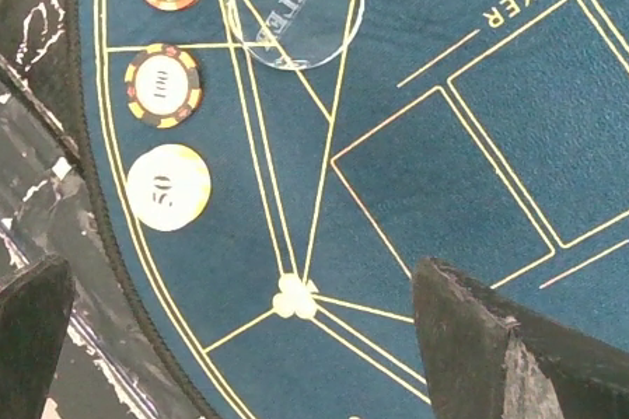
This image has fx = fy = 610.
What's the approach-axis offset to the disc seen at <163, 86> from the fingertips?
5.9 inches
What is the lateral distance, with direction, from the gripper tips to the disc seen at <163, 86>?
Left by 1.7 inches
